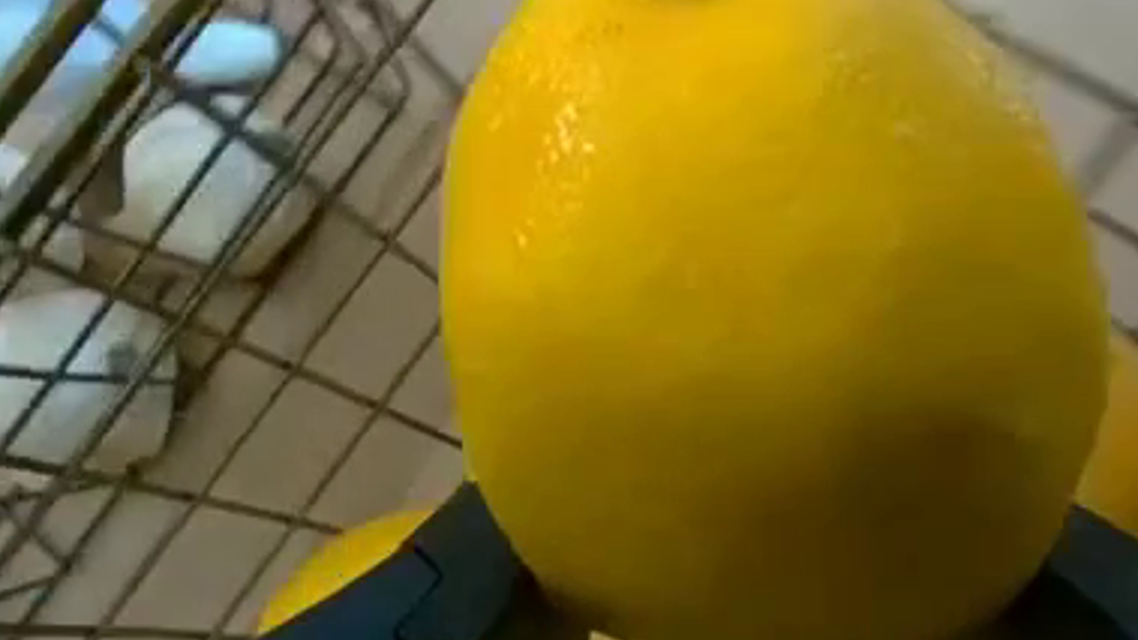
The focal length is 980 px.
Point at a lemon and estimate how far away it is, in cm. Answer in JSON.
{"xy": [773, 301], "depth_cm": 6.3}
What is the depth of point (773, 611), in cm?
7.0
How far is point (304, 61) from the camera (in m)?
0.274
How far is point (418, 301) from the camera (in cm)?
25.2
